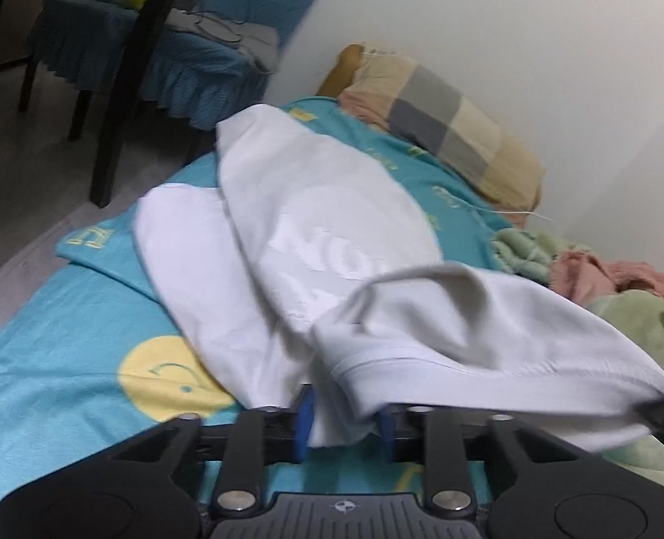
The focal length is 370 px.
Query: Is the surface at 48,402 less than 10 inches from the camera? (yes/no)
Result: Yes
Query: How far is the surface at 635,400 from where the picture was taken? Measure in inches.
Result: 4.3 inches
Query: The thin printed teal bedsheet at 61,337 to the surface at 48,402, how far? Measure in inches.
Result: 1.9 inches
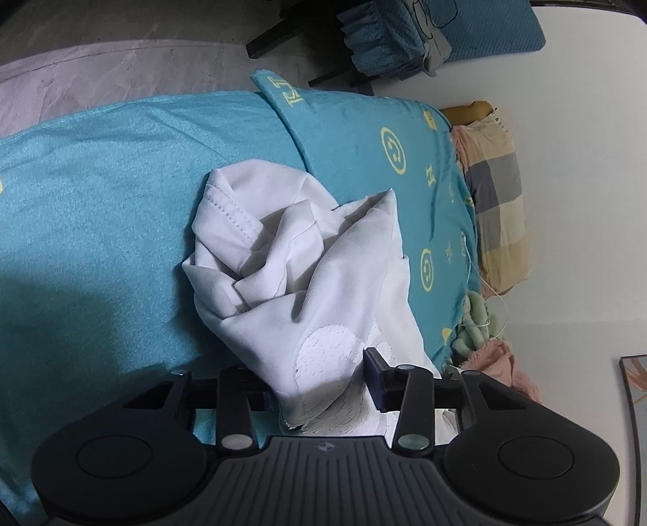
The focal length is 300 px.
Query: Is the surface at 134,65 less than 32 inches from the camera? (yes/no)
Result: Yes
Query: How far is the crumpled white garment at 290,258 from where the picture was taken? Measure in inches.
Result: 5.1 inches
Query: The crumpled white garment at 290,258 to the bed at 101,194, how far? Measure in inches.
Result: 3.9 inches
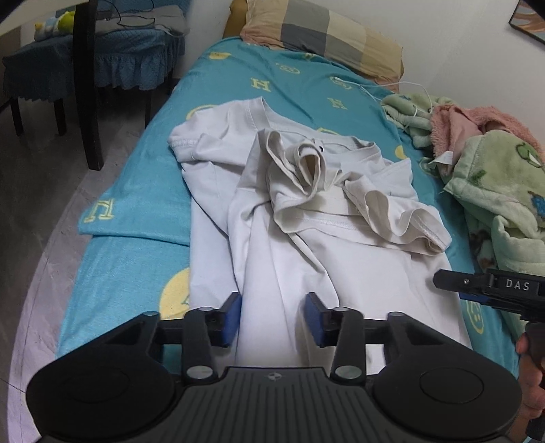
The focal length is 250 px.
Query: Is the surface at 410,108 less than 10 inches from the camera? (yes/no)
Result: No
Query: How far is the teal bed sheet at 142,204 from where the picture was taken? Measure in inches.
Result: 8.8 inches
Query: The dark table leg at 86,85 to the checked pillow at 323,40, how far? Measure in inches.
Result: 31.5 inches
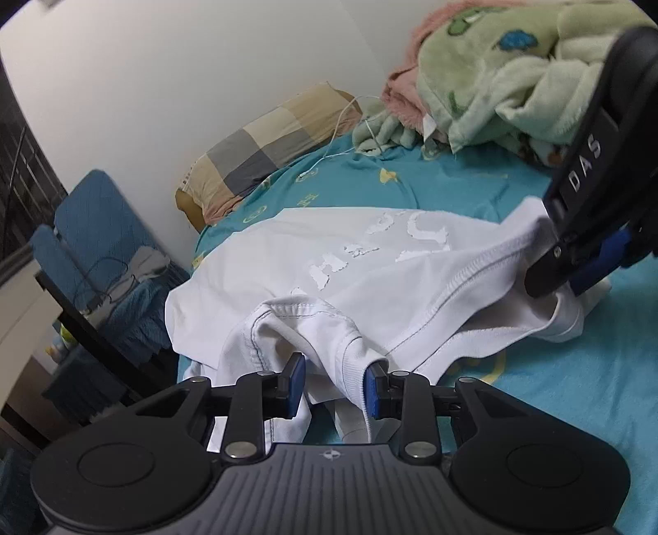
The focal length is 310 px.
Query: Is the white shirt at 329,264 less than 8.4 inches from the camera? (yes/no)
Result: No
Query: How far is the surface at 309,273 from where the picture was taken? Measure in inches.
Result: 12.6 inches
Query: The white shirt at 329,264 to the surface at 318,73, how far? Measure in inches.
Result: 48.7 inches
